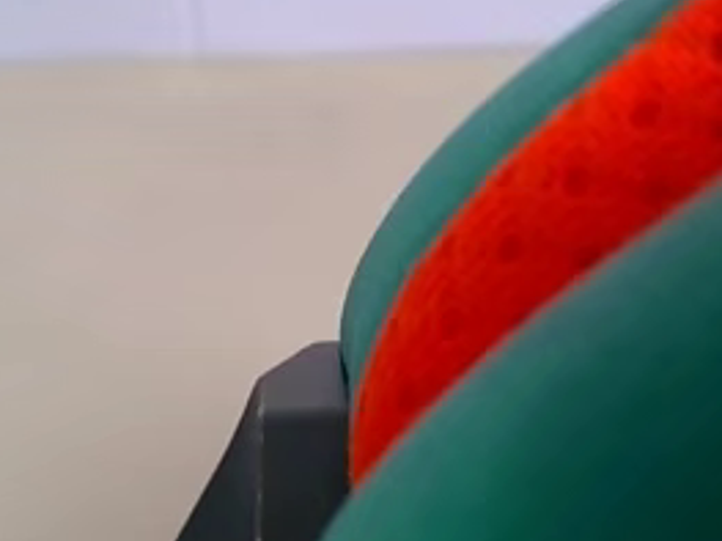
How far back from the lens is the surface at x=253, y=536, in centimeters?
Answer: 7 centimeters.
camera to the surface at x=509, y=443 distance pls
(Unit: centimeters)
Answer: 6 centimeters.
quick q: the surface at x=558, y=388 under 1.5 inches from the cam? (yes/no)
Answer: No.
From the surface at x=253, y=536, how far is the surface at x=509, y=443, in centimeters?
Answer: 2 centimeters.
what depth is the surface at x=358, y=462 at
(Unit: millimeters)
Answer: 75 millimeters.
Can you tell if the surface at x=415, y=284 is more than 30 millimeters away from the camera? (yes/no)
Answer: Yes.
